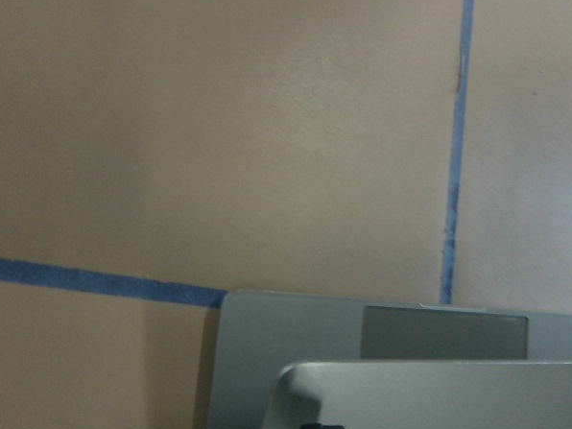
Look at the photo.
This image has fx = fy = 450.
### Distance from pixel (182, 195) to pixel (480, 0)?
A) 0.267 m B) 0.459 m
A

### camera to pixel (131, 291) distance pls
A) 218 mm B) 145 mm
A

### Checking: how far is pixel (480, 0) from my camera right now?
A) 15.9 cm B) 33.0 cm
B

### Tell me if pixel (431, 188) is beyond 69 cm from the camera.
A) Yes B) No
B

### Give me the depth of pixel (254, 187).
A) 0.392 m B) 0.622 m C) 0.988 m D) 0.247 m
D

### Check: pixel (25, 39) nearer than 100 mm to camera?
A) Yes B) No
B

